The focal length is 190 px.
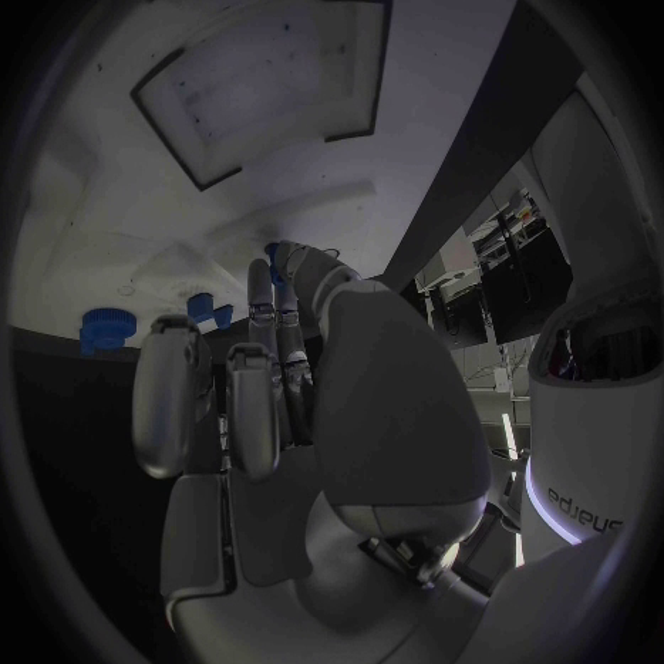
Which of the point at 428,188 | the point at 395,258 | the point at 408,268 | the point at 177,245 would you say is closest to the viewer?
the point at 177,245

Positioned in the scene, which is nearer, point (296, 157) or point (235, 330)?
point (296, 157)

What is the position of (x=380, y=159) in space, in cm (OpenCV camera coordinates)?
(2.8, -7.7, 8.9)

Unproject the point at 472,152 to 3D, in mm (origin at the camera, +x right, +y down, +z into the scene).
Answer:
(98, -99, 89)

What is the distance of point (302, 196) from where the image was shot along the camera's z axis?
98 mm

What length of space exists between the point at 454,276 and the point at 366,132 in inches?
66.30

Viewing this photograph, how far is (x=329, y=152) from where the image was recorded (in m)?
0.078

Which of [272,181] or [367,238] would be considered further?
[367,238]

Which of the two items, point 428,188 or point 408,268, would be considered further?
point 408,268

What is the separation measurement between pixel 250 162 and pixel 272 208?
0.045 metres

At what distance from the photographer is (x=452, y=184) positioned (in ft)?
0.389

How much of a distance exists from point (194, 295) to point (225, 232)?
74 mm

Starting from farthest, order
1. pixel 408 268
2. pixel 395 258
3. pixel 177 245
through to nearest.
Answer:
1. pixel 408 268
2. pixel 395 258
3. pixel 177 245

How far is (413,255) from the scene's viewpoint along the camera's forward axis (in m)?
0.240

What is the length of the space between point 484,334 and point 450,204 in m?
1.587

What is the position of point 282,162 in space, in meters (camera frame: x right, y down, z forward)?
(-0.023, -0.065, 0.076)

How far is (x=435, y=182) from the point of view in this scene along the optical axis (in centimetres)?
11.5

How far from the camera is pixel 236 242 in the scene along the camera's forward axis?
4.27 inches

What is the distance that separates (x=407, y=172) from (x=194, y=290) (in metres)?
0.178

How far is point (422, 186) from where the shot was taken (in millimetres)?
117

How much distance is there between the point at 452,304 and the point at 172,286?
5.992 feet

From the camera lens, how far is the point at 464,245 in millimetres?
1312

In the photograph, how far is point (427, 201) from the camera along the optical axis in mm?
134
